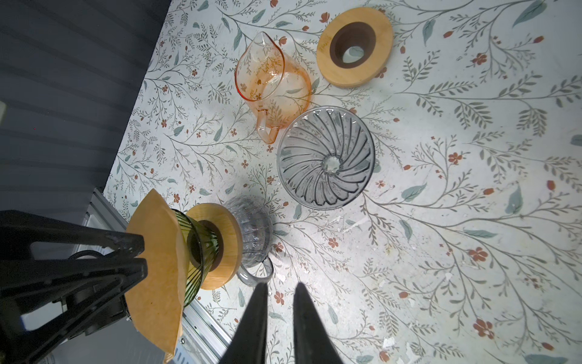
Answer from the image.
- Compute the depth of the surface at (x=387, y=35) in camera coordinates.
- Roughly 26.3 cm.
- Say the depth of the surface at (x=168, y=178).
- Roughly 44.5 cm.
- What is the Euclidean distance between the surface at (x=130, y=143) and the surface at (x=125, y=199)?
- Roughly 12.9 cm.
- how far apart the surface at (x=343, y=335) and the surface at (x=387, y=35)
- Roughly 38.2 cm.
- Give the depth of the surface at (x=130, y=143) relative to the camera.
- Roughly 50.5 cm.
